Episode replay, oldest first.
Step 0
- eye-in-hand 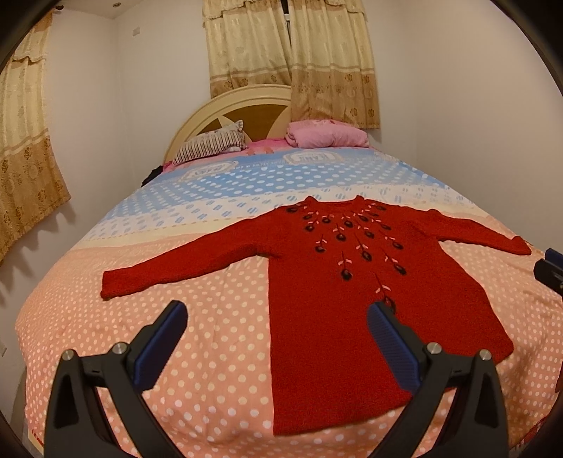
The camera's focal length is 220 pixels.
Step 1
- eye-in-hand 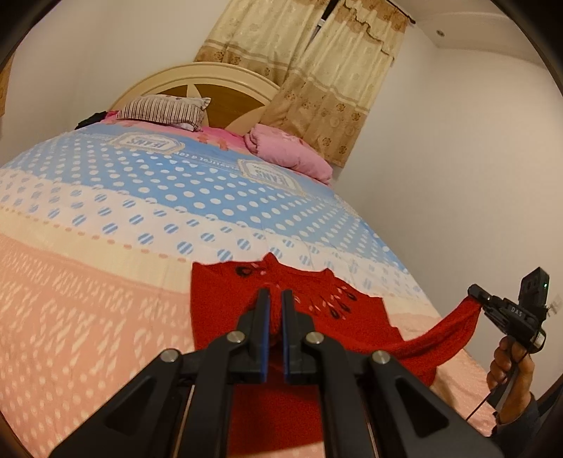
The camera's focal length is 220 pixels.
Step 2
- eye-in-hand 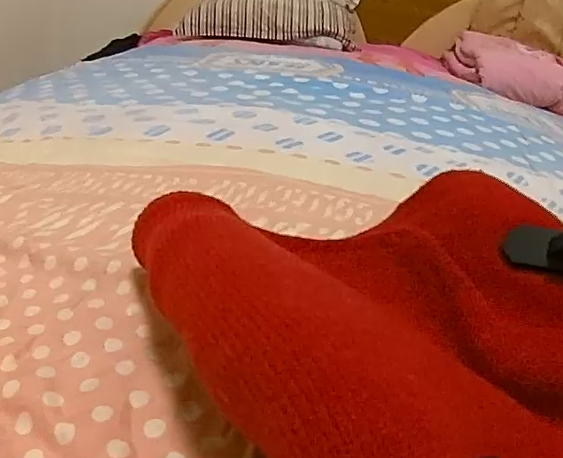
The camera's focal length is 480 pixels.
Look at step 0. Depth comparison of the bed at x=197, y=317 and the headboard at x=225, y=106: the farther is the headboard.
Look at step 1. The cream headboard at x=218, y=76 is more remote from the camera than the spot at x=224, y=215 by 71.7 centimeters.
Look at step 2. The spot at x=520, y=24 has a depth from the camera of 157.4 centimeters.
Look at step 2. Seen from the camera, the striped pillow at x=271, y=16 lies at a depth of 152.1 centimeters.
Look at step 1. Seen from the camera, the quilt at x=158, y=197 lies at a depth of 45.0 centimeters.
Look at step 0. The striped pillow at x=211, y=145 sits 153.6 centimeters from the camera.
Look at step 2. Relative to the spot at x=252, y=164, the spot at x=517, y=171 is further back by 10.2 centimeters.
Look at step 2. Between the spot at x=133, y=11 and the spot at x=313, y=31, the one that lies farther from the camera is the spot at x=133, y=11.
